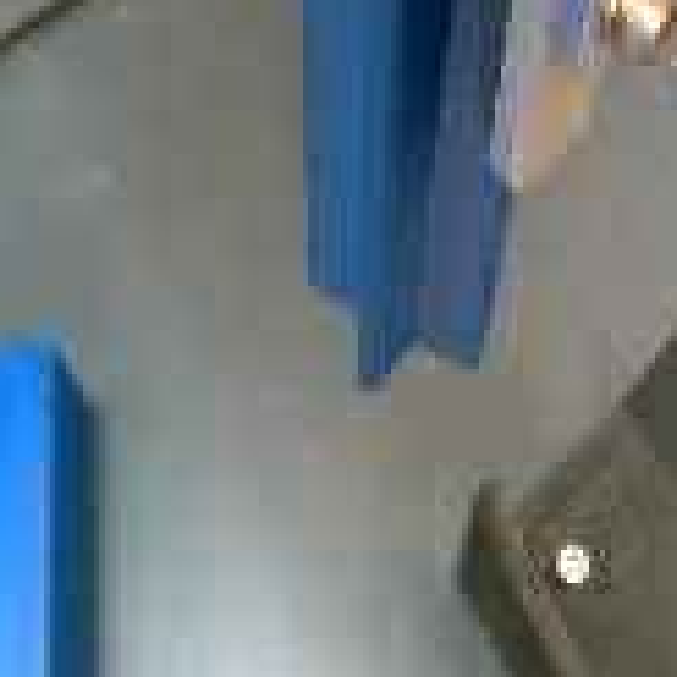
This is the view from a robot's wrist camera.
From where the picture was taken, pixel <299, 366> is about 33 cm away.
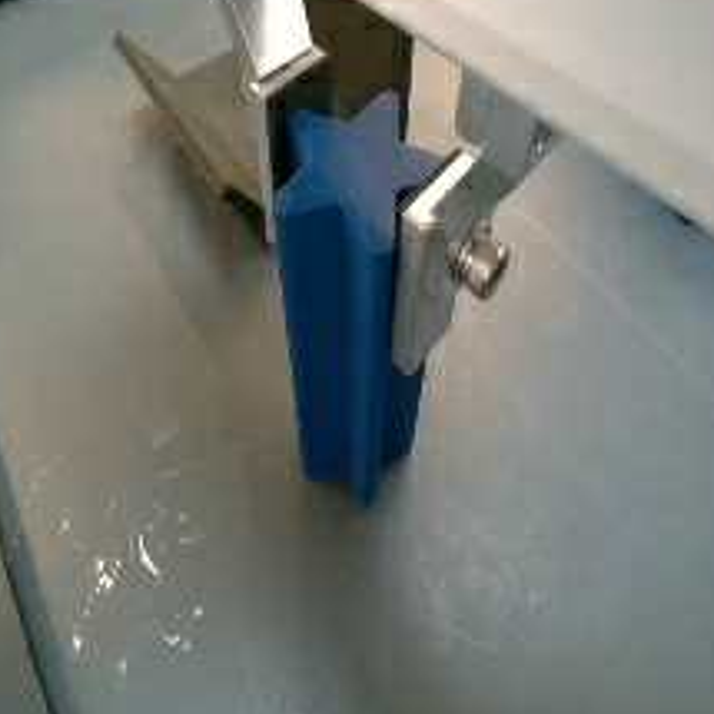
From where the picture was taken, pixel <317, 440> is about 18 cm away.
